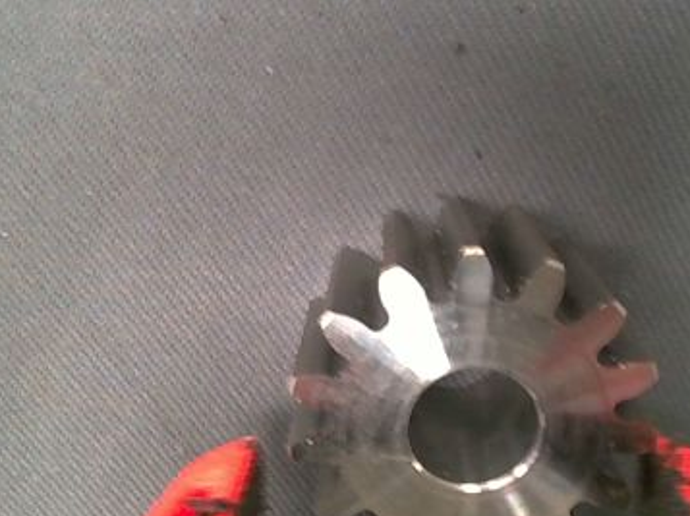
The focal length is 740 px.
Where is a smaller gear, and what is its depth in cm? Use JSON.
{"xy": [468, 402], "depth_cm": 9.1}
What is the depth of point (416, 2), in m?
0.092
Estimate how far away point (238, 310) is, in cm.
10.4
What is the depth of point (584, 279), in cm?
8.6
